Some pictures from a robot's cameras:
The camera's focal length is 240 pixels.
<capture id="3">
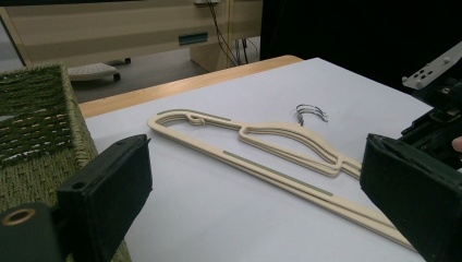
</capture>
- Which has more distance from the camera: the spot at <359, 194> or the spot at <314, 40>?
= spot at <314, 40>
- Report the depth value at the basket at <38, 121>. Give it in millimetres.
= 300
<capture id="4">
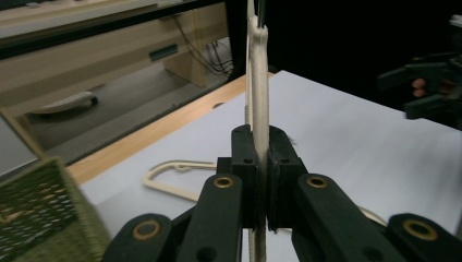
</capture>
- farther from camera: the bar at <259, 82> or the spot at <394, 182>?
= spot at <394, 182>
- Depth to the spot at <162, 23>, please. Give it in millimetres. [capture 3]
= 1404
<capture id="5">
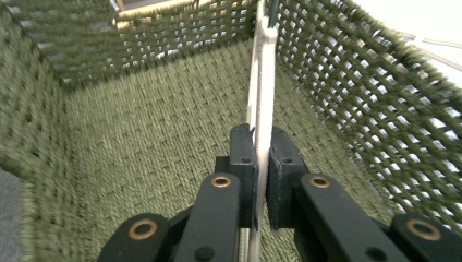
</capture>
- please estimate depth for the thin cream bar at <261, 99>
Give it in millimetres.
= 88
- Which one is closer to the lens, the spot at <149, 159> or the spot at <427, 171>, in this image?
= spot at <427, 171>
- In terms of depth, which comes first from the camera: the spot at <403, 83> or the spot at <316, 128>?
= spot at <403, 83>
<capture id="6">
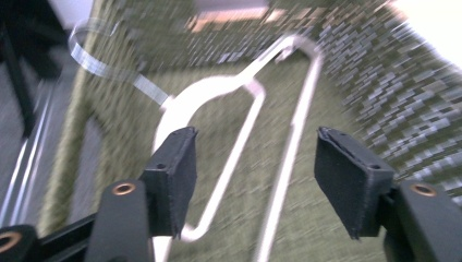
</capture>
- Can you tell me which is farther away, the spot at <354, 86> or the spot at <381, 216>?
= spot at <354, 86>
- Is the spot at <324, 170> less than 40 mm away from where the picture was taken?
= No
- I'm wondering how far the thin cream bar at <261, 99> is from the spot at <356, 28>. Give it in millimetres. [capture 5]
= 143
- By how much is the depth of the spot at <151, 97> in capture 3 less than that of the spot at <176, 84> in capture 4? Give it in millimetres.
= 1485
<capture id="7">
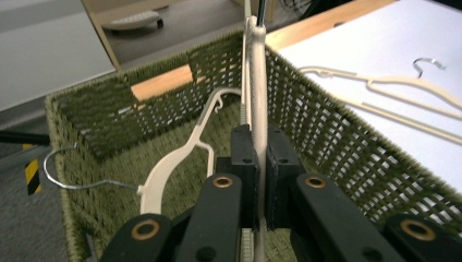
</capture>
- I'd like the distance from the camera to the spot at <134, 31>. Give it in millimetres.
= 1765
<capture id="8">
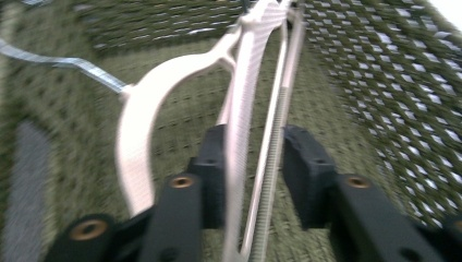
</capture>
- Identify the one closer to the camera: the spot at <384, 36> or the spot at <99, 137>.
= spot at <384, 36>
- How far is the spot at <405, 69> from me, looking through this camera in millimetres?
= 178
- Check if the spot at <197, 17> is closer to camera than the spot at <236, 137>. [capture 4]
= No
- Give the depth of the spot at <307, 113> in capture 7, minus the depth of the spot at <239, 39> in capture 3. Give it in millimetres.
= -1488
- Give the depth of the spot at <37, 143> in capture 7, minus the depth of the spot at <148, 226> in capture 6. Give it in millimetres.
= 1056
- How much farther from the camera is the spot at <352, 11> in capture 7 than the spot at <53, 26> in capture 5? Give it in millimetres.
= 431
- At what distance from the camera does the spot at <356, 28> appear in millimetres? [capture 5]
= 182
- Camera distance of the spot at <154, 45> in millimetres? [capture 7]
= 1645
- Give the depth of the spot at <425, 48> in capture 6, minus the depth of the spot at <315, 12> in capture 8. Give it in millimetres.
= -86
